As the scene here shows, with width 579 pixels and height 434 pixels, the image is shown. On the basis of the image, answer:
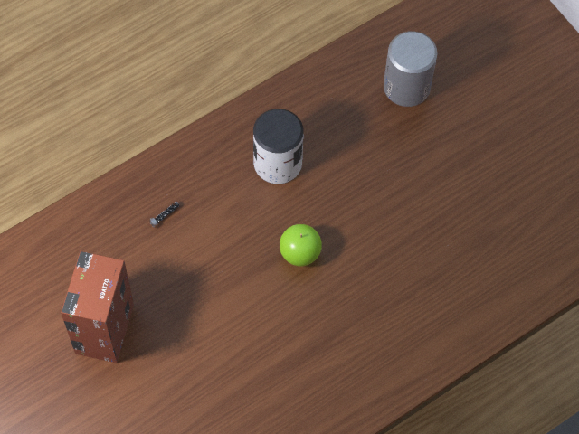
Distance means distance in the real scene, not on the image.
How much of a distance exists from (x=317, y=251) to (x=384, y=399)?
0.235m

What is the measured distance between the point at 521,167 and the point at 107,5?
117.8cm

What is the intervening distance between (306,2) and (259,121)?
3.286 feet

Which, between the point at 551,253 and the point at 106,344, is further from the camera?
the point at 551,253

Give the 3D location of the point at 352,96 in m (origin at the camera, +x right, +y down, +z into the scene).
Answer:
(0.098, -0.189, 2.339)

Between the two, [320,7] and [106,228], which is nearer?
[106,228]

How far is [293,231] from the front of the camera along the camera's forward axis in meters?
2.181

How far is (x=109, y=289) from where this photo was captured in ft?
6.624

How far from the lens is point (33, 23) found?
3.111 meters

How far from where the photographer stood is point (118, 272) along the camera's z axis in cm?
203.0

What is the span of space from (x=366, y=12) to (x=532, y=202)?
0.980 m

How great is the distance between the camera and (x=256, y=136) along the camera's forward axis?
218.4 centimetres

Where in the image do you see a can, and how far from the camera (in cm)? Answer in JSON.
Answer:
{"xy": [410, 68], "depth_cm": 223.4}

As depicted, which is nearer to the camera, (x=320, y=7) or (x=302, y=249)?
(x=302, y=249)

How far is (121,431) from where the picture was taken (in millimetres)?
2105

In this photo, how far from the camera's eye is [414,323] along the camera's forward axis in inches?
85.82

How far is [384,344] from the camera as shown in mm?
2166

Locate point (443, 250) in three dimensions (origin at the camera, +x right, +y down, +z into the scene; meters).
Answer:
(0.230, 0.049, 2.230)
